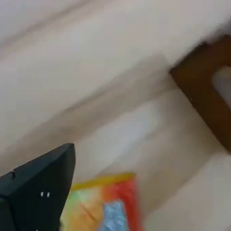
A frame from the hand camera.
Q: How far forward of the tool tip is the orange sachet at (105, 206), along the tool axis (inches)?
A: 0.6 inches in the pointing direction.
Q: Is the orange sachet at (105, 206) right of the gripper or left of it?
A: left
